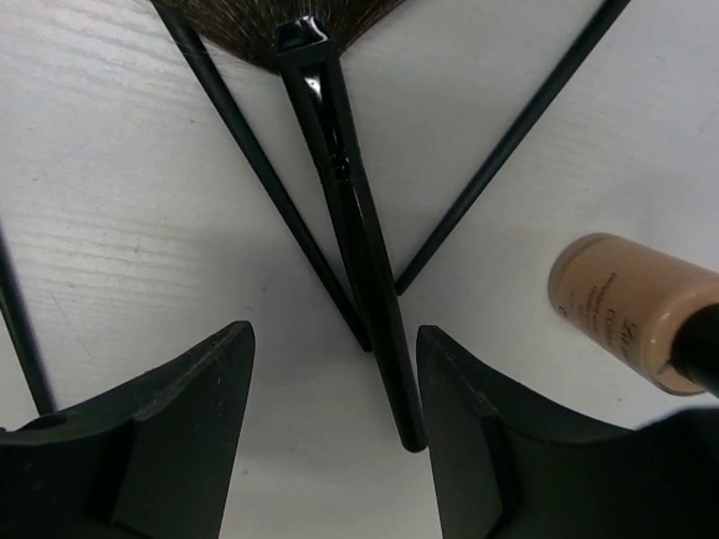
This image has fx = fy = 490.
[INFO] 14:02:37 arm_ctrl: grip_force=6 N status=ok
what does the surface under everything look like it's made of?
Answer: White-painted wood
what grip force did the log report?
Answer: 6 N
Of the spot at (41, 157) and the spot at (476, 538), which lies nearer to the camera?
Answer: the spot at (476, 538)
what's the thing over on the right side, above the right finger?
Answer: It's a small bottle of beige liquid with a black cap, probably makeup foundation.
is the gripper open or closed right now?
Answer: The gripper is open, with a clear gap between its fingers.
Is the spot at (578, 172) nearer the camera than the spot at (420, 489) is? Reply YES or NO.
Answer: YES
